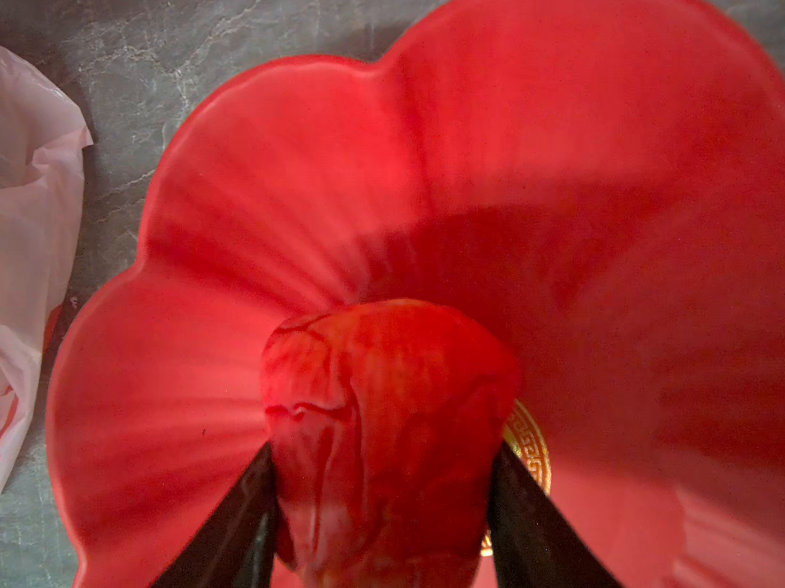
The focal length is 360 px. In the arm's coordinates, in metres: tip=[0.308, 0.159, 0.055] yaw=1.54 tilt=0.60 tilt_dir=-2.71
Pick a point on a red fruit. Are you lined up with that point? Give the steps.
Red fruit: pixel (393, 384)
Going straight down, the gripper lands at: (373, 464)
Offset right in the picture ~ 0.011 m
Offset up in the picture ~ 0.025 m
Picture right, in the arm's axes = (cos(yaw), sin(yaw)) = (cos(1.54), sin(1.54)) = (0.031, 1.000)
Picture up, in the arm's axes = (-sin(yaw), cos(yaw)) = (-1.000, 0.031)
Move = offset right * picture right + offset up * picture up = 0.011 * (0.031, 1.000) + 0.025 * (-1.000, 0.031) = (-0.025, 0.012) m
Target = tip + move = (0.308, 0.159) + (-0.025, 0.012) = (0.283, 0.171) m
Distance to move = sqrt((-0.025)**2 + 0.012**2) = 0.028 m
Lined up (within 0.02 m)? 0.028 >= 0.02, so no
